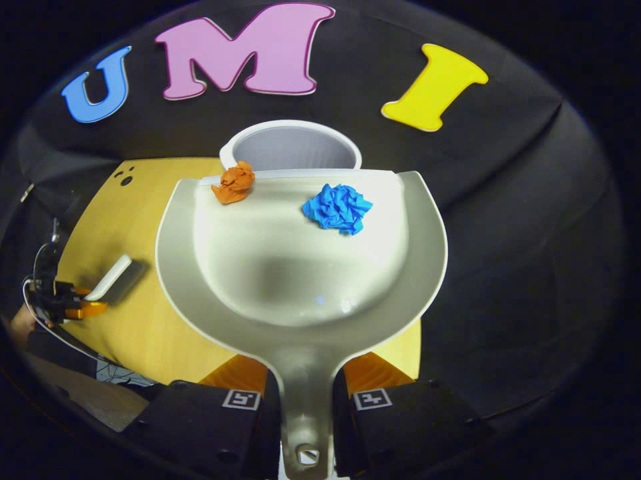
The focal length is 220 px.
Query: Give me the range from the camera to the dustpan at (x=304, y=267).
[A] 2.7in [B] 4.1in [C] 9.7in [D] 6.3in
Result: [D] 6.3in
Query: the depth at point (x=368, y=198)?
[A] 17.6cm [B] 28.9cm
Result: [A] 17.6cm
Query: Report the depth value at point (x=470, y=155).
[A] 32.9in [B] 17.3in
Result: [B] 17.3in
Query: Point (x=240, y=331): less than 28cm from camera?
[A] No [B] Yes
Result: [B] Yes
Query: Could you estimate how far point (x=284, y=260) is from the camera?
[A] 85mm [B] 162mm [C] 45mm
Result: [B] 162mm
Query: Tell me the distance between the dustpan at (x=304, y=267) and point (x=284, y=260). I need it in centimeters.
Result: 1.6cm
